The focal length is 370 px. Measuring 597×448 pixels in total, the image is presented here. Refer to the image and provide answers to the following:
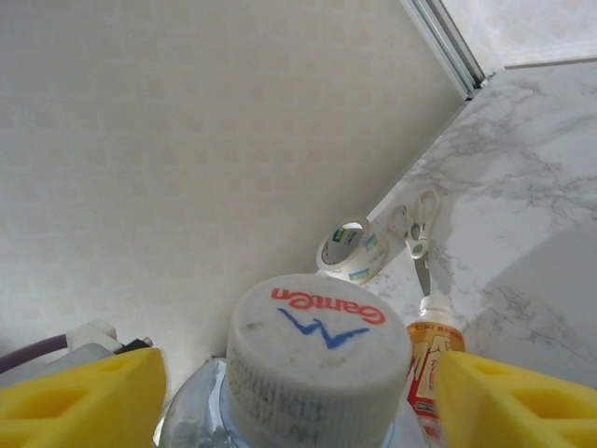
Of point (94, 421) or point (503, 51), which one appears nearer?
point (94, 421)

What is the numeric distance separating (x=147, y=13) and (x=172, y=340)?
1.741 feet

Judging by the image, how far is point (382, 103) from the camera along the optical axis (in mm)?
667

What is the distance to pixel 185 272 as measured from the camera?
638 millimetres

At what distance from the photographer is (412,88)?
2.226 feet

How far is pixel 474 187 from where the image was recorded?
1.629ft

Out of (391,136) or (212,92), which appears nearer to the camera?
(212,92)

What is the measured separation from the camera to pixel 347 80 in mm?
634

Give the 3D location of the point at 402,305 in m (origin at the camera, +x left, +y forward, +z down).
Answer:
(-0.130, 0.457, 0.098)

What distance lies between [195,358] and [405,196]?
0.489m

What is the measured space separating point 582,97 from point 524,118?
66 mm

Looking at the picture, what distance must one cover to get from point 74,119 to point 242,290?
0.382 m

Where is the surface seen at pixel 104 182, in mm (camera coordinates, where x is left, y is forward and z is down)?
(290, 545, -67)

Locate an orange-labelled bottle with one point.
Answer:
[431,359]

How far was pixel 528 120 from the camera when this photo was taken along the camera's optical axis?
0.501 metres

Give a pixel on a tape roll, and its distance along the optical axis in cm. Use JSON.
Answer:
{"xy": [350, 250], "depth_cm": 55.1}

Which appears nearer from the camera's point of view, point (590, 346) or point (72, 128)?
point (590, 346)

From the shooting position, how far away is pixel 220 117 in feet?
1.903

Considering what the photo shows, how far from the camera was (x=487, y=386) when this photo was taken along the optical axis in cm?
7.0
